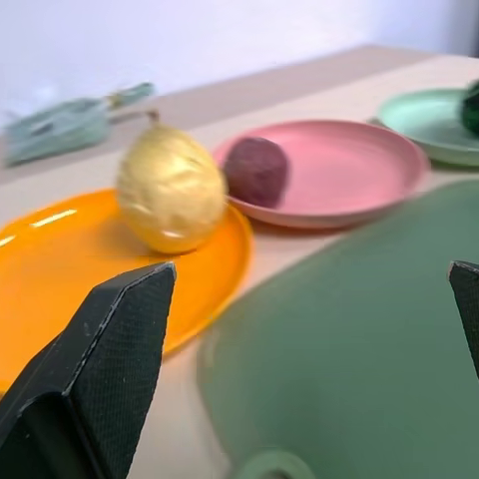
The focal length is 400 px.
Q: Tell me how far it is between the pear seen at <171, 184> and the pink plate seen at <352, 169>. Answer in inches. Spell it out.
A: Eight inches.
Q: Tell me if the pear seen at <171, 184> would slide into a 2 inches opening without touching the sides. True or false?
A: False.
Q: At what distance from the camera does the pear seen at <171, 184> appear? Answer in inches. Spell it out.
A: Nine inches.
